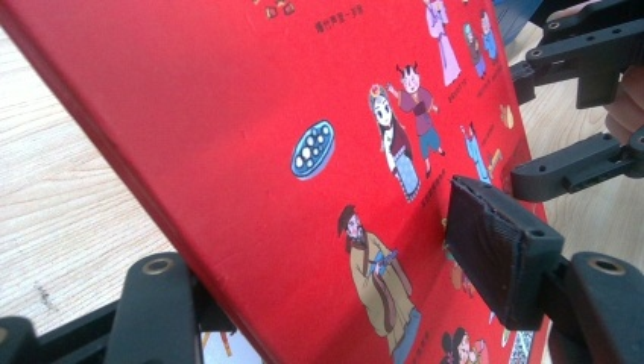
the spot at [129, 229] depth estimate: 17.8 cm.
the spot at [310, 223] → the spot at [129, 229] length: 15.3 cm.
measured depth of the spot at [269, 299]: 5.8 cm.
farthest of the spot at [310, 223] and the spot at [17, 131]: The spot at [17, 131].
range the spot at [105, 323] to the spot at [137, 241]: 13.0 cm.
